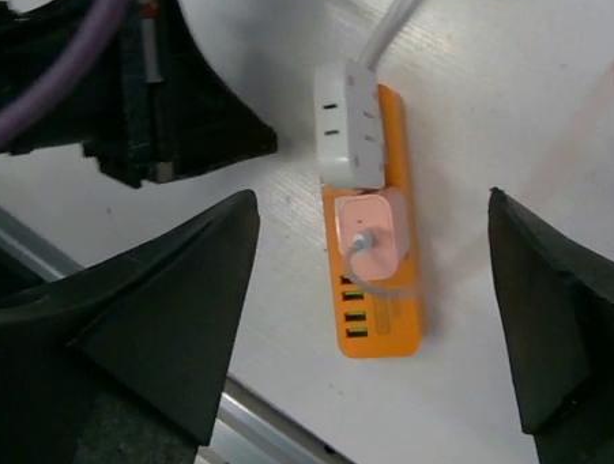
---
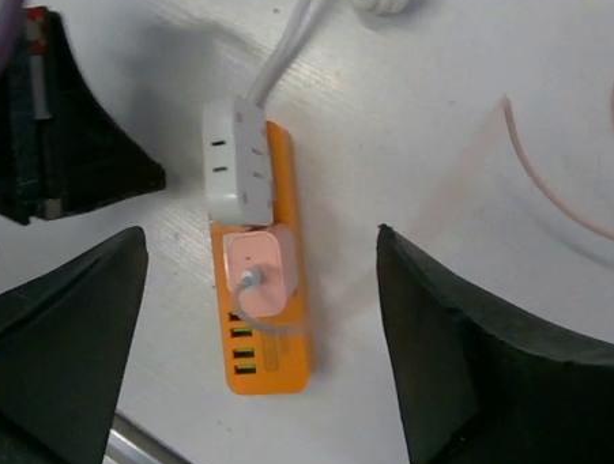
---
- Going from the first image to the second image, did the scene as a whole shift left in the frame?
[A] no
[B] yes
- [B]
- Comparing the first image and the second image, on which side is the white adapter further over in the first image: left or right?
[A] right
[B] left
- [A]
